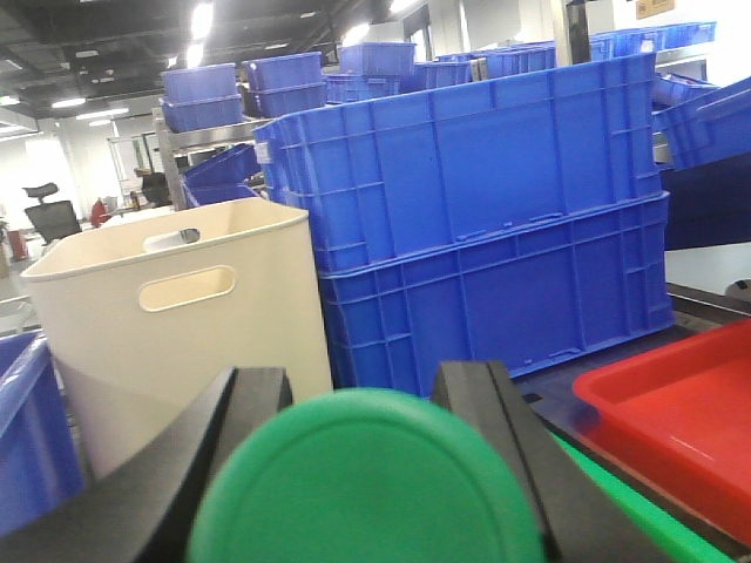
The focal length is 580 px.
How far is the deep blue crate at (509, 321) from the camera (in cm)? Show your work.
True span ~ 15.8 cm
Edges: (489, 237), (522, 373)
Span in pixels = sqrt((522 - 489)**2 + (373 - 237)**2) = 140 px
Depth = focal length * true span / span in pixels = 580 * 15.8 / 140 = 65.5 cm
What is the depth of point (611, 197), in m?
0.642
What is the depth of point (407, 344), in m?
0.589
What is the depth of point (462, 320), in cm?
60.6
